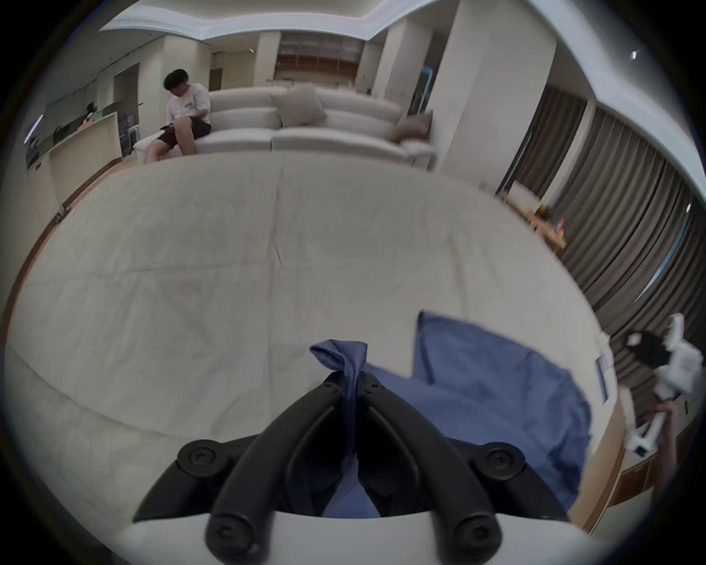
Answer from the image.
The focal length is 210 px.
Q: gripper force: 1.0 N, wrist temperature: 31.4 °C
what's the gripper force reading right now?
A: the gripper force is reading 1.0 N.
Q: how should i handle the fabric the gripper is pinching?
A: keep a gentle but firm grip and lift it slowly so it doesn't slip or bunch up.
Q: camera to the point at x=495, y=401 distance pls
A: About 17.7 cm.
Q: depth from camera for the spot at pixel x=233, y=290
A: About 23.4 cm.
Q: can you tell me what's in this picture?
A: a black gripper is holding a piece of blue cloth over a big pale covered surface, with a person sitting on a white sofa in the background.
Q: Estimate the camera's range to the spot at pixel x=385, y=129.
A: About 172.2 cm.
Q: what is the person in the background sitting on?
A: the white sofa
